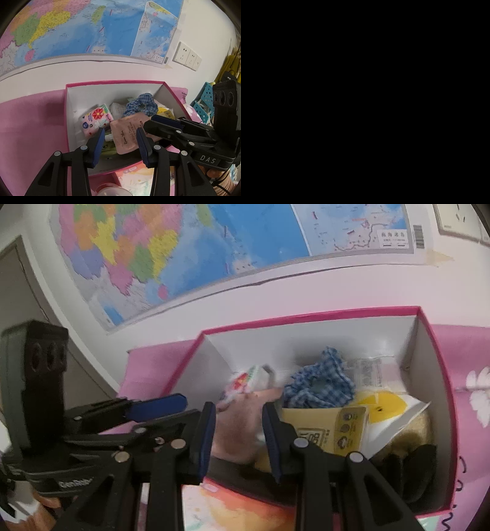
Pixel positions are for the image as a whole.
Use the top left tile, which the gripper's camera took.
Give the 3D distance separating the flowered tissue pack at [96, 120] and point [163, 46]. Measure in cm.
The distance is about 29.4 cm.
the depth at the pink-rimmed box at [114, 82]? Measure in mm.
Estimated at 214 mm.
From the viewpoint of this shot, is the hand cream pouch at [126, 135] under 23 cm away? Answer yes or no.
Yes
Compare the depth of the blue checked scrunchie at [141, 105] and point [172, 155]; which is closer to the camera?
The closer one is point [172, 155].
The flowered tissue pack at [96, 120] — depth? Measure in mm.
Depth: 194 mm.
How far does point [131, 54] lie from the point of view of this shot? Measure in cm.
The depth is 22.9 cm.
